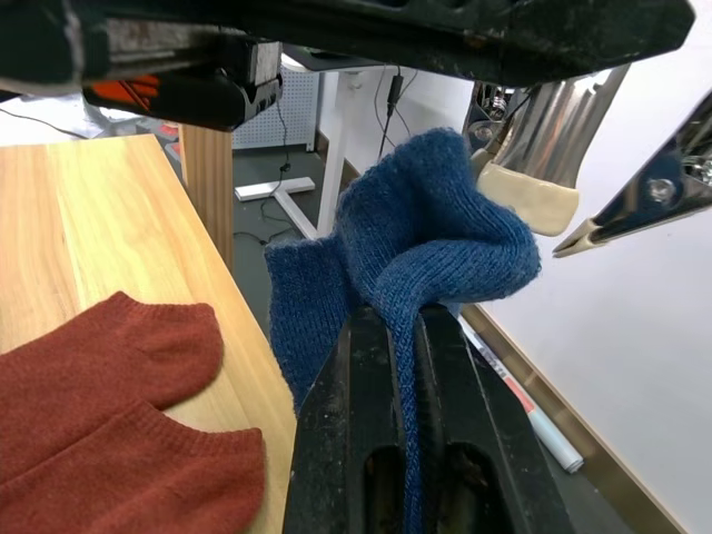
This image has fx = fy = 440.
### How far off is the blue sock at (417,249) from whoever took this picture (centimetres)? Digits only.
9.2

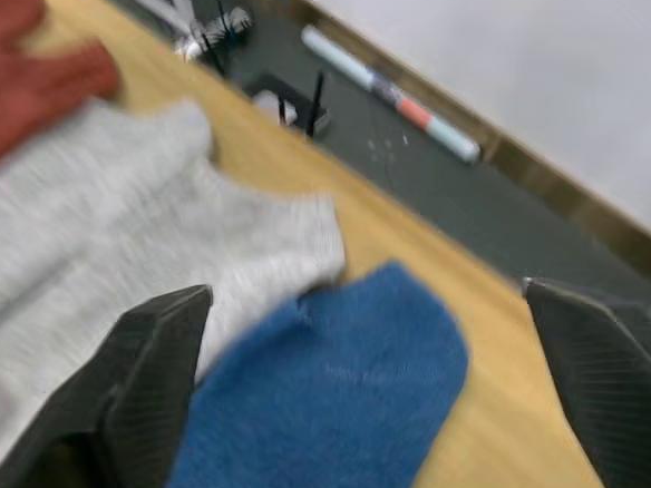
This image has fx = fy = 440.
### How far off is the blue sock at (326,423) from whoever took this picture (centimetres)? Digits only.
15.9

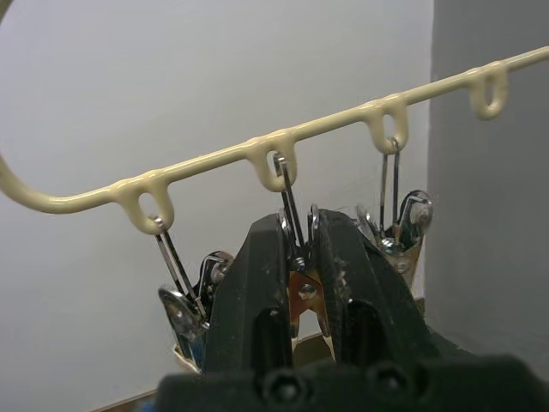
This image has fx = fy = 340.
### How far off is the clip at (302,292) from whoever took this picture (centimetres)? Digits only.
10.4

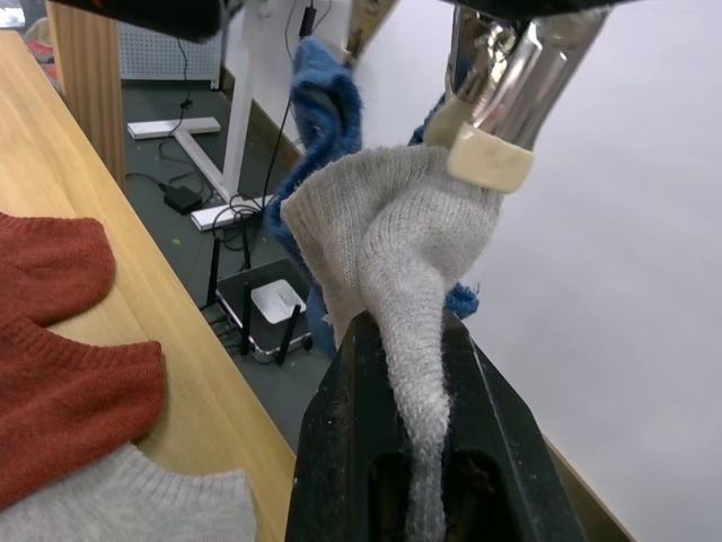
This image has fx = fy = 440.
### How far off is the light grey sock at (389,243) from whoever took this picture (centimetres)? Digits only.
8.4

